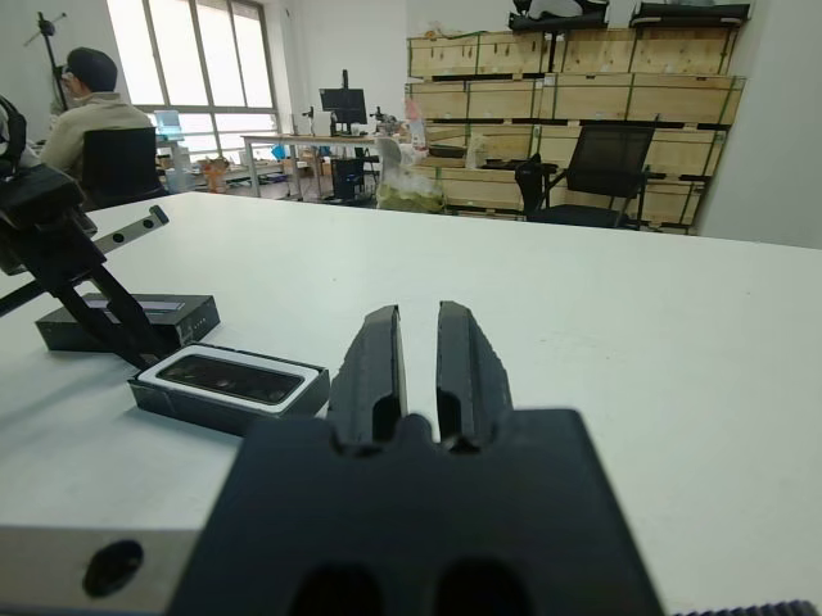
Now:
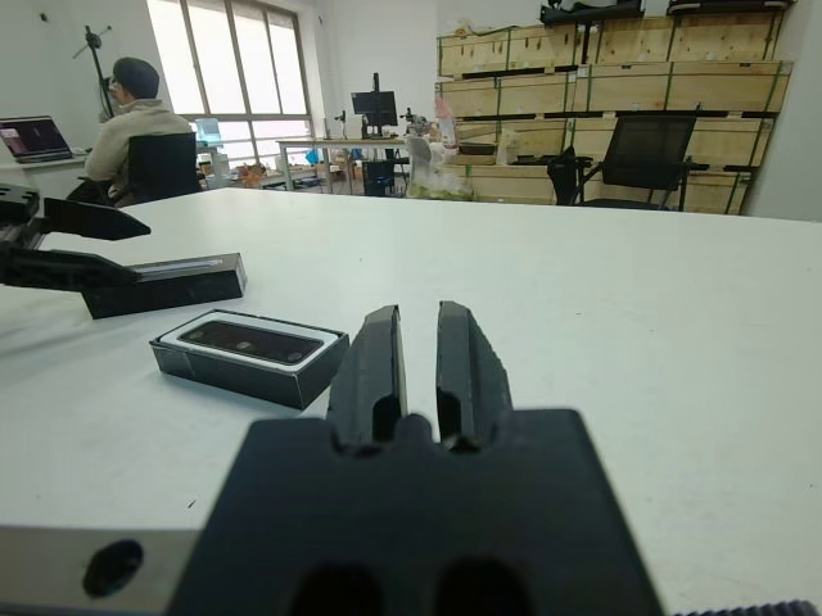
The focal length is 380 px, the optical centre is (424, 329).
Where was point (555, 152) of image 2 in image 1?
[522, 156]
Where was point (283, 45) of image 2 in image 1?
[248, 37]
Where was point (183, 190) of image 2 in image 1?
[143, 191]
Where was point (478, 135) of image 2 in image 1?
[447, 137]
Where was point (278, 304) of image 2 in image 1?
[253, 330]
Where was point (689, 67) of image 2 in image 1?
[649, 79]
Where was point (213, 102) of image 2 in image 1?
[173, 93]
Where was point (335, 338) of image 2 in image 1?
[316, 374]
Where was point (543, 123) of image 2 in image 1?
[511, 128]
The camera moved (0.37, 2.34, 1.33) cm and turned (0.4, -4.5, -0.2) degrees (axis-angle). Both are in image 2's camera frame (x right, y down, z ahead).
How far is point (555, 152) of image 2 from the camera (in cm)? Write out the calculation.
In image 1: (522, 156)
Lens distortion: small
Corrected for the turn = (522, 156) rotated by (-0.4, 4.5, 0.2) degrees = (555, 156)
Parallax in y = 156 - 152 = 4 px, too small to triangulate
Depth by eye: about 246.8 cm
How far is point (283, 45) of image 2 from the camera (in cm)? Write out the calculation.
In image 1: (248, 37)
Lens distortion: small
Corrected for the turn = (248, 37) rotated by (-0.4, 4.5, 0.2) degrees = (285, 50)
Parallax in y = 50 - 45 = 5 px, too small to triangulate
Depth by eye: about 438.8 cm
